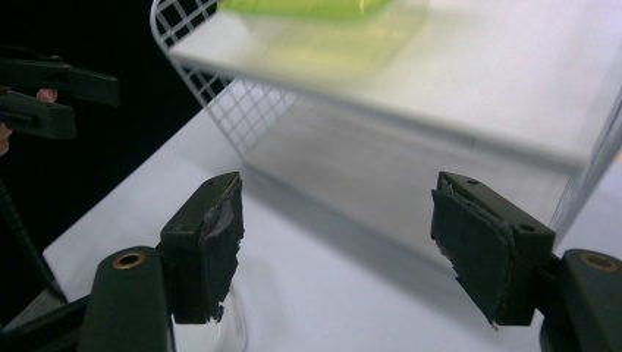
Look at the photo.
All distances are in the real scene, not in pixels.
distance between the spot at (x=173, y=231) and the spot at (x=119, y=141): 1242 mm
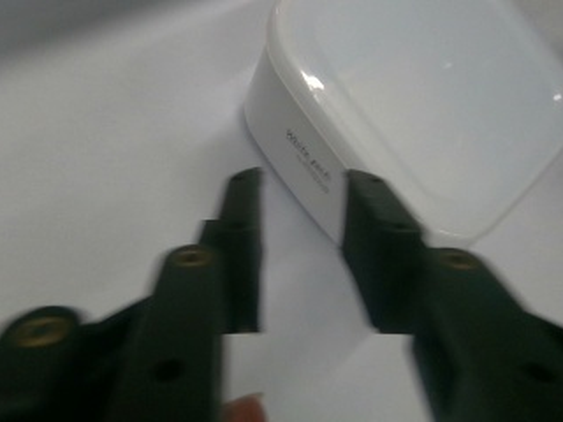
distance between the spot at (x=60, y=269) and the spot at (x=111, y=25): 116 mm
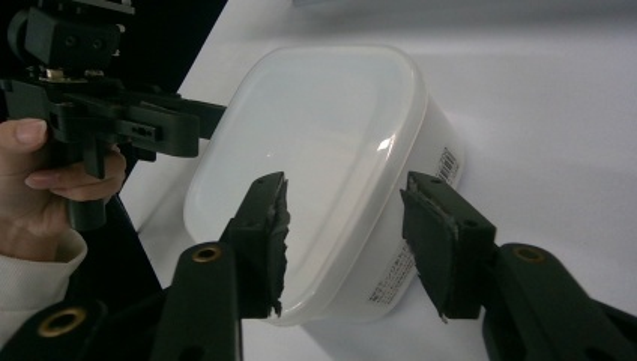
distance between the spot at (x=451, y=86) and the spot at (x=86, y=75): 242 mm
